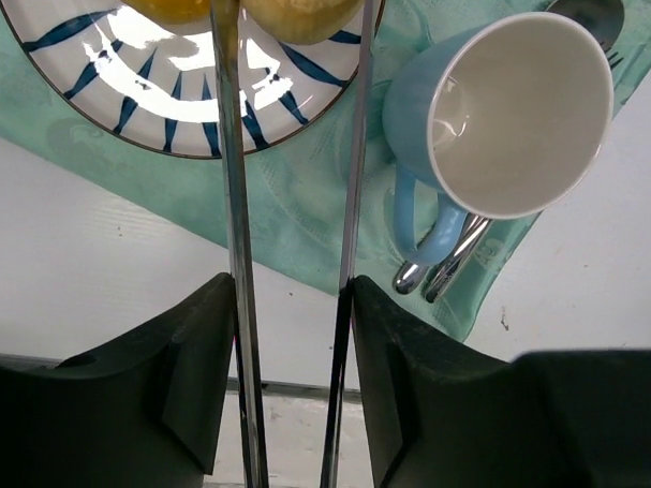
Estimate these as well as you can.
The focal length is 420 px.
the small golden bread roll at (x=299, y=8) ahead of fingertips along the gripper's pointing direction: 4.5 in.
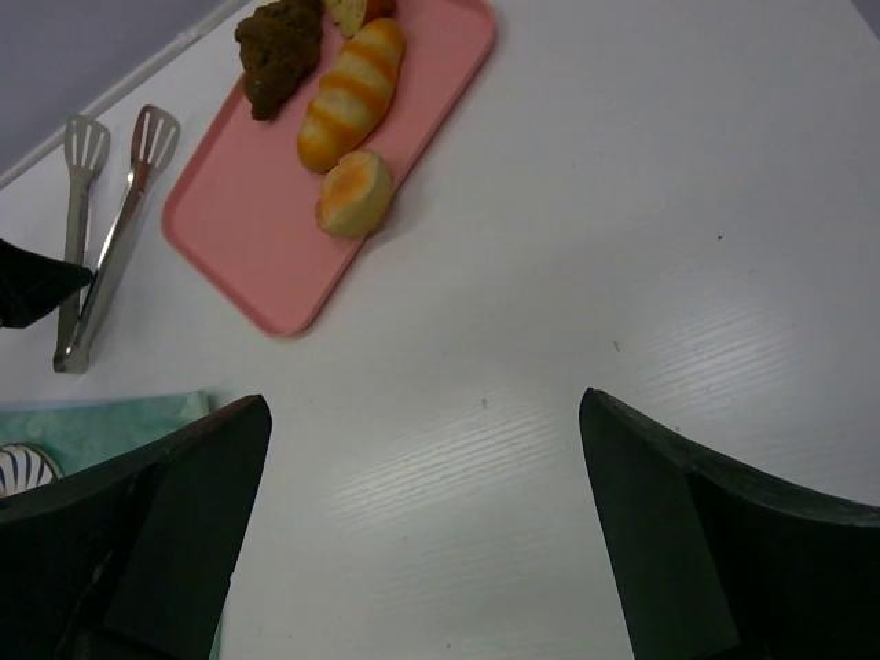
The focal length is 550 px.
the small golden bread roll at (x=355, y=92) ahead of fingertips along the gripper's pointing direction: 12.5 in.
